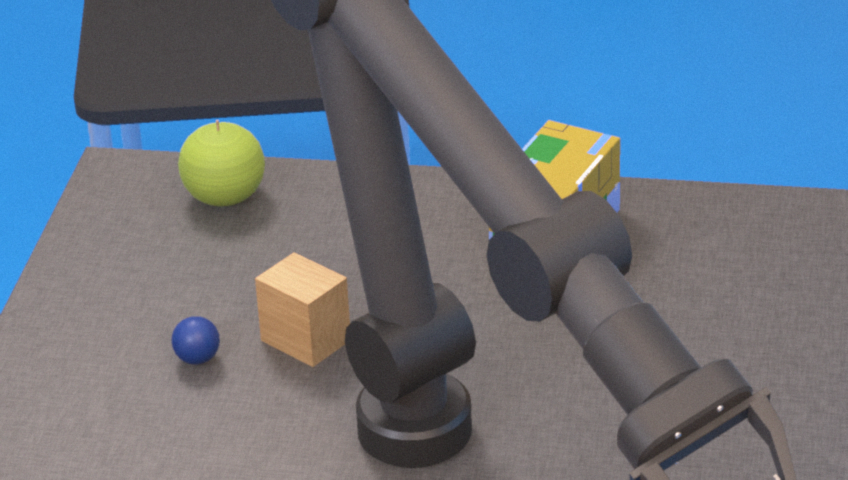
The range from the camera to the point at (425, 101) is 1.68 meters.
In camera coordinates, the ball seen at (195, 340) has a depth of 1.96 meters.
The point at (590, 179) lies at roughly 2.06 meters from the camera.
